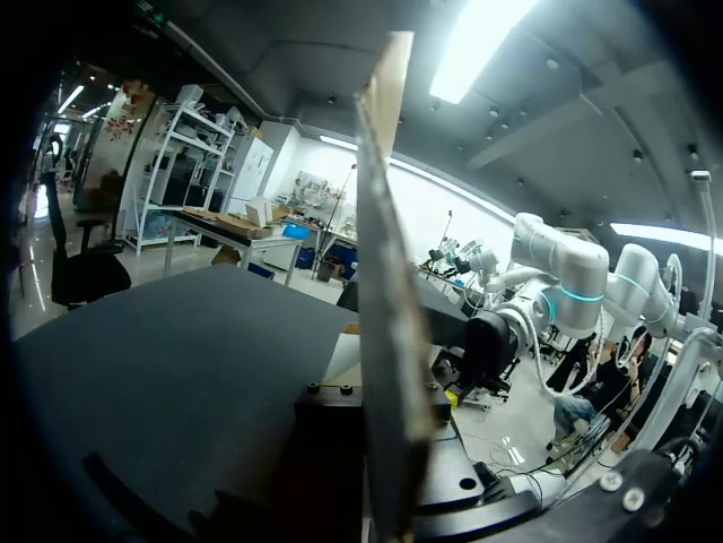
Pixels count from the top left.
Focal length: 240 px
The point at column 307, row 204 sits 4.6 meters from the camera.
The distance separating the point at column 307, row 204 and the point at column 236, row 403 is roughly 4.8 meters.
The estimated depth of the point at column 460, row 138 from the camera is 3.6 meters.
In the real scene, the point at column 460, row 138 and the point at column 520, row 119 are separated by 1.7 meters, point to point.
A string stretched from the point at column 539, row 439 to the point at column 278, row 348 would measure 2.3 meters.
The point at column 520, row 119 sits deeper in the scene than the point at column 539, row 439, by 0.7 meters.
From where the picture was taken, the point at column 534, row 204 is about 4.4 meters away.
